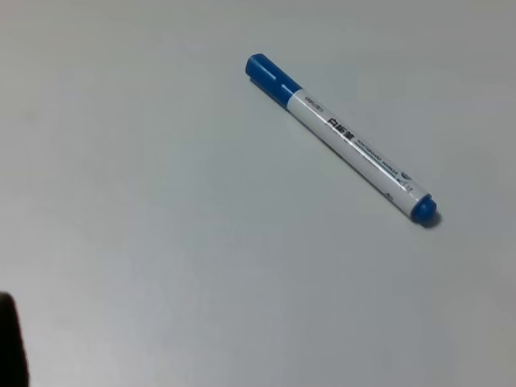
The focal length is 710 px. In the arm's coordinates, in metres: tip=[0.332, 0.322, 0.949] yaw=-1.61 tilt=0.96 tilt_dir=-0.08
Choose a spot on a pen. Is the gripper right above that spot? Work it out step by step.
Pen: at (341, 138)
Spot straight below the gripper: below the image
Gap right in the image ≈ 0.037 m
Gap up in the image ≈ 0.173 m
Image right, in the arm's axes = (cos(yaw), sin(yaw)) = (cos(-1.61), sin(-1.61)) = (-0.039, -0.999)
Image up, in the arm's axes = (-sin(yaw), cos(yaw)) = (0.999, -0.039)
Move = gap right × image right + gap up × image up = 0.037 × (-0.039, -0.999) + 0.173 × (0.999, -0.039) = (0.171, -0.044) m
Target = tip + move = (0.332, 0.322) + (0.171, -0.044) = (0.503, 0.278) m
Distance to move = √(0.171² + (-0.044)²) = 0.177 m
Lined up (within 0.02 m)? 0.177 ≥ 0.02, so no
